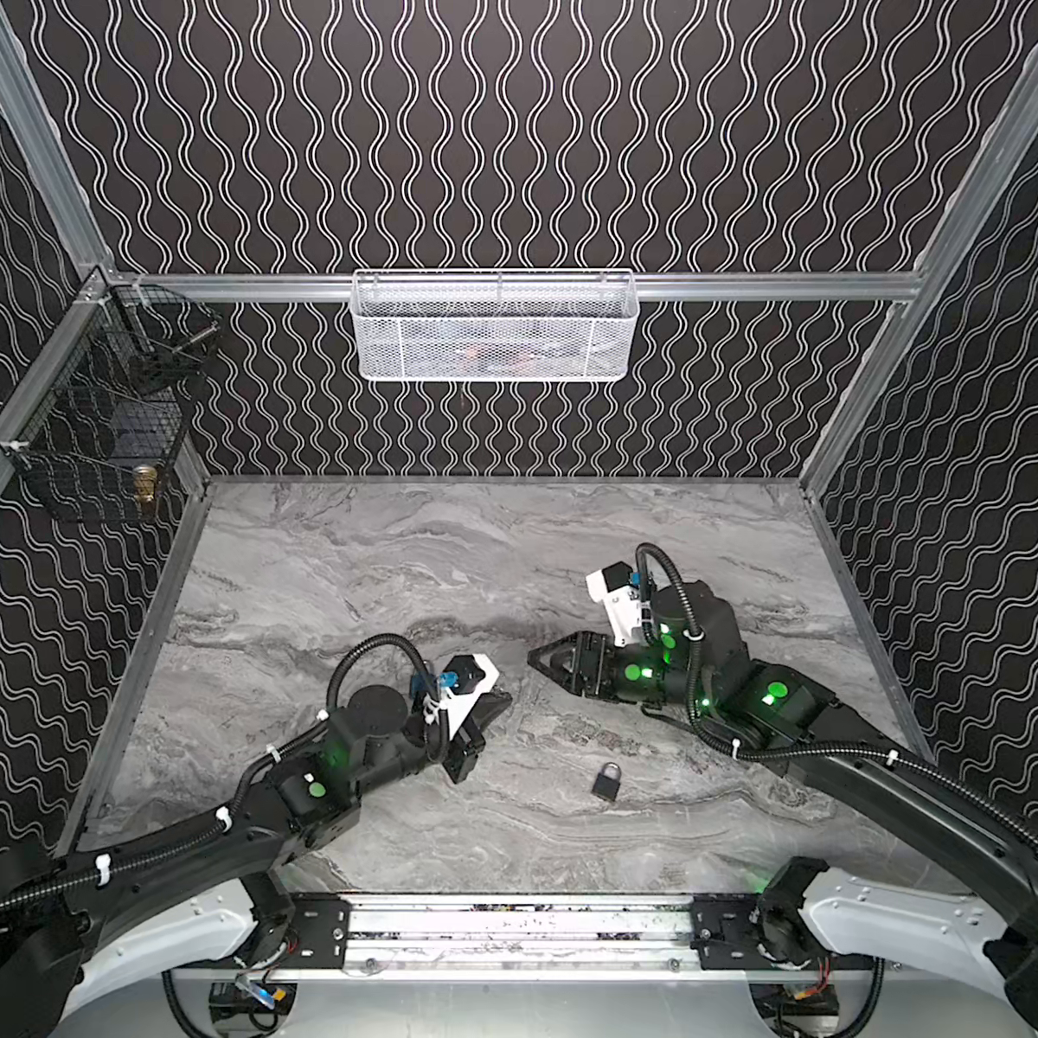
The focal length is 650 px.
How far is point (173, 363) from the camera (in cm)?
91.6
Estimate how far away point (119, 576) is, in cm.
100.9
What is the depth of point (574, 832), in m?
0.84
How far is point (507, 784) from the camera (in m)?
0.87
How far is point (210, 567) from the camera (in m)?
1.09
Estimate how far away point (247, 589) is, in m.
1.07
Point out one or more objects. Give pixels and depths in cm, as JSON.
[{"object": "white wire mesh basket", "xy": [421, 323], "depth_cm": 102.8}, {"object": "black wire basket", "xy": [121, 385], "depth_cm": 101.2}, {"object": "aluminium base rail", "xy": [531, 938], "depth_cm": 76.9}]
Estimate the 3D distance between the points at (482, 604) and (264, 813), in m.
0.55
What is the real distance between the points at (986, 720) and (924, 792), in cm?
49.2
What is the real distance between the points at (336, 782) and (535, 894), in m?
0.34
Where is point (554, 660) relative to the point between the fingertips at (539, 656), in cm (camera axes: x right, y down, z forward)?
1.9, 0.7, 1.4
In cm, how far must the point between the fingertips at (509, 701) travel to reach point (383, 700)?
19.5
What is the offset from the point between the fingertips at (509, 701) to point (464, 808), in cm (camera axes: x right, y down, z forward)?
-5.2, 16.4, 9.9
